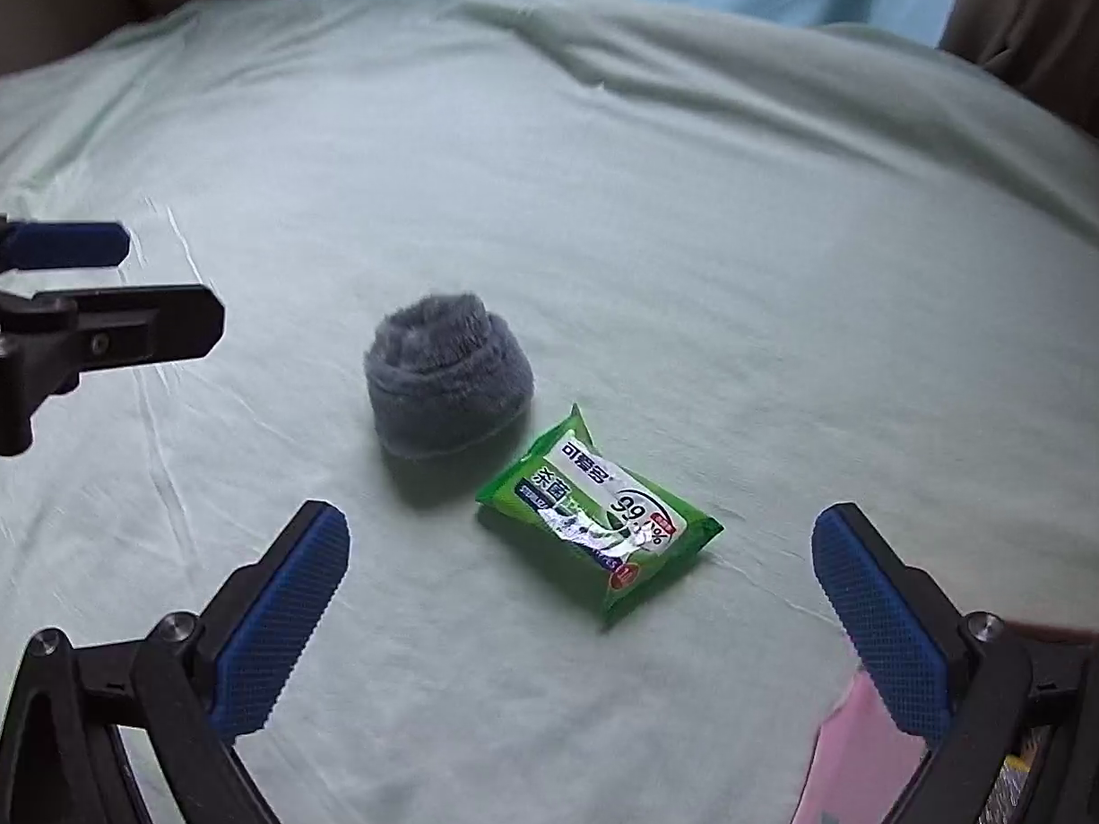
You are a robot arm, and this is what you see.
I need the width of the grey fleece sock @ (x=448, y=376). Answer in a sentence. The real width of the grey fleece sock @ (x=448, y=376) is roughly 8.2 centimetres.
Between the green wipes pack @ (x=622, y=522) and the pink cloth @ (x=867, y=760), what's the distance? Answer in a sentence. Going straight from the green wipes pack @ (x=622, y=522) to the pink cloth @ (x=867, y=760) covers 16.5 centimetres.
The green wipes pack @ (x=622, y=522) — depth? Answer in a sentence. From the lens, the green wipes pack @ (x=622, y=522) is about 24.5 centimetres away.
